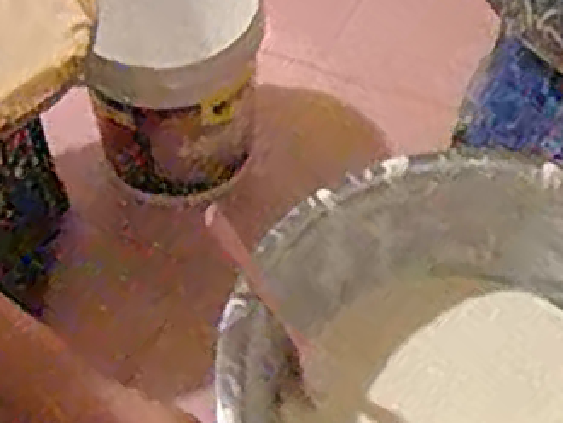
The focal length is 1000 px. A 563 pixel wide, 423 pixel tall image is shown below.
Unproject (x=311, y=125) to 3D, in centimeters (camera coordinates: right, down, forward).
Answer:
(5.6, -16.3, 189.9)

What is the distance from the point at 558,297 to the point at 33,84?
2.304 feet

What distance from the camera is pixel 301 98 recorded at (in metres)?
1.913

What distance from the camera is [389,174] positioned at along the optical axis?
863 millimetres

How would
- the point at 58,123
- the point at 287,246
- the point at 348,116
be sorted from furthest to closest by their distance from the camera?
the point at 348,116
the point at 58,123
the point at 287,246

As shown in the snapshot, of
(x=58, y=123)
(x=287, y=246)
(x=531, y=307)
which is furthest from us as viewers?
(x=58, y=123)

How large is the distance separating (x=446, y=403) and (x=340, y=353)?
0.101 meters

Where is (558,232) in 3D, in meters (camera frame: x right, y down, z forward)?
(0.242, 0.019, 0.901)

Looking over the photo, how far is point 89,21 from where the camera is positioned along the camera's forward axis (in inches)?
51.72

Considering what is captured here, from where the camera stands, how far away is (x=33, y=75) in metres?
1.262

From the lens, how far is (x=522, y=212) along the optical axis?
0.921 m

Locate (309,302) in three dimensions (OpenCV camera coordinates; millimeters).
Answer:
(24, 77, 852)

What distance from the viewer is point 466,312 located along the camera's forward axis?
0.929m

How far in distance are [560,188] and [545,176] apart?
18 mm

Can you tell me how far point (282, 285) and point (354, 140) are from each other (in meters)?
1.085

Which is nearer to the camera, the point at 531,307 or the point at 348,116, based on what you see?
the point at 531,307

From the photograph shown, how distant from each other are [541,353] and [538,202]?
134 millimetres

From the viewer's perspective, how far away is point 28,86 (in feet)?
4.133

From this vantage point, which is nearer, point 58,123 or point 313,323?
point 313,323

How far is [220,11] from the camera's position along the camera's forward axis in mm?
1744

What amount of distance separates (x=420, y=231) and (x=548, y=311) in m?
0.141

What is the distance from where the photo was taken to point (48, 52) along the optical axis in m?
1.271

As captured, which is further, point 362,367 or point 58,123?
point 58,123
